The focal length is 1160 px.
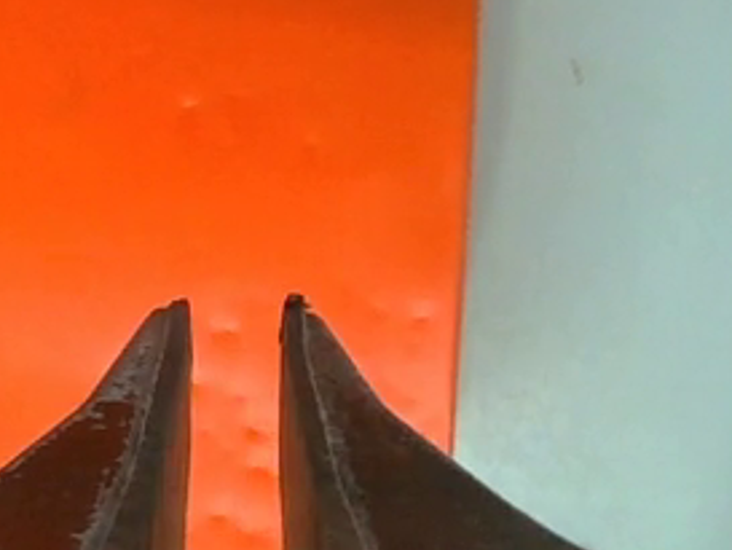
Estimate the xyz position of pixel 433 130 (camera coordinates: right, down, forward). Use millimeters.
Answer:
(12, -28, 224)

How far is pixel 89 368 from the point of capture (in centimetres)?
23.8

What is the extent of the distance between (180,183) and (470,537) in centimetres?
15.6

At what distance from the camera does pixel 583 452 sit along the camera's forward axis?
1.043 ft

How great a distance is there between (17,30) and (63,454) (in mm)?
147

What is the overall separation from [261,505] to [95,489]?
6.23 inches

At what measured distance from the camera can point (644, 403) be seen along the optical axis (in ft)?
1.030

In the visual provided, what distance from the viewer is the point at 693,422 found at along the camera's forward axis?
31.5 centimetres

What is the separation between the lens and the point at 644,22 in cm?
29.0

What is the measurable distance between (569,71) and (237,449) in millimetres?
128

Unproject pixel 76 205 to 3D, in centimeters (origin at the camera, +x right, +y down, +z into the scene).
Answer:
(-5.9, -1.4, 23.0)

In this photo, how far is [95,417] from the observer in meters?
0.105

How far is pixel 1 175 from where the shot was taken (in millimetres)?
229

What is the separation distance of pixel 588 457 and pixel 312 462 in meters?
0.230

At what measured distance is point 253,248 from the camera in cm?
23.1

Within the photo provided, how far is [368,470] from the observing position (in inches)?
3.75

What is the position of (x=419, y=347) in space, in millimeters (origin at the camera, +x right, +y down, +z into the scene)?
(10, 14, 234)

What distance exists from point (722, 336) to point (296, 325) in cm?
19.5
